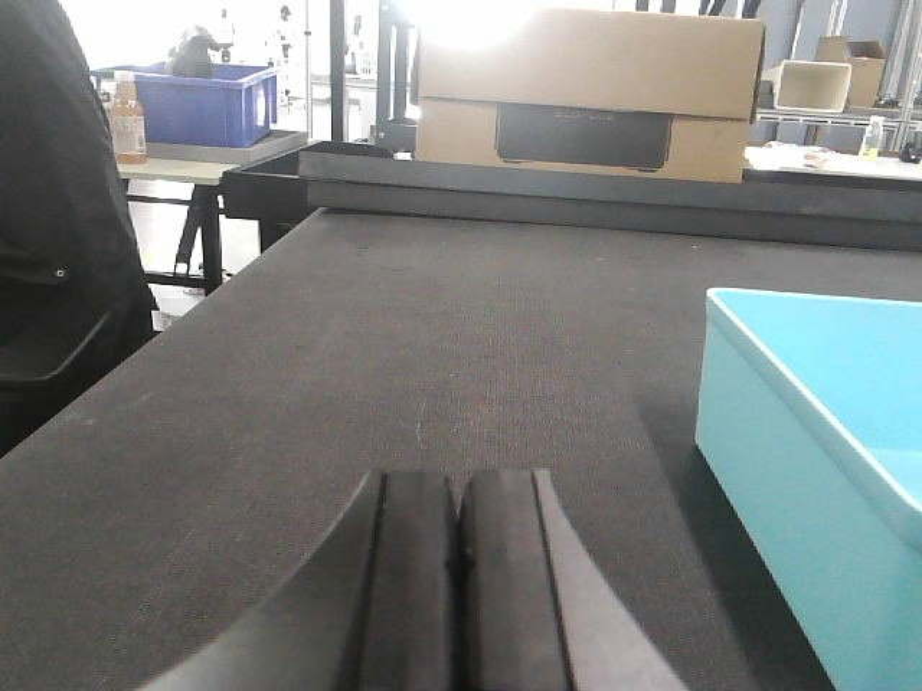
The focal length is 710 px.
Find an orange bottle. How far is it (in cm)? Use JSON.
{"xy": [130, 118], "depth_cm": 139.8}
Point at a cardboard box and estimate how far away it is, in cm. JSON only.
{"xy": [589, 95], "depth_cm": 94.5}
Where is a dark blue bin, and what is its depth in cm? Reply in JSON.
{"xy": [203, 104], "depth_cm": 146.2}
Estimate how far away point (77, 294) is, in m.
0.903
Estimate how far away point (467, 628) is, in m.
0.077
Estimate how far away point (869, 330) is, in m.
0.420
